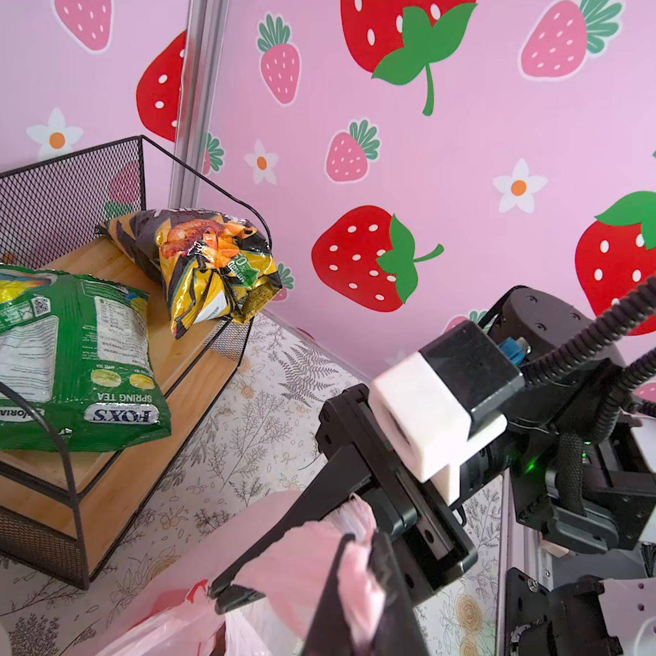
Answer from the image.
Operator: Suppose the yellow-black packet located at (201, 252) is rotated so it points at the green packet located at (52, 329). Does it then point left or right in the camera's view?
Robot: Left.
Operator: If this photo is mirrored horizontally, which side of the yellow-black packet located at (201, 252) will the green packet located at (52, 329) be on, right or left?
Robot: Right.
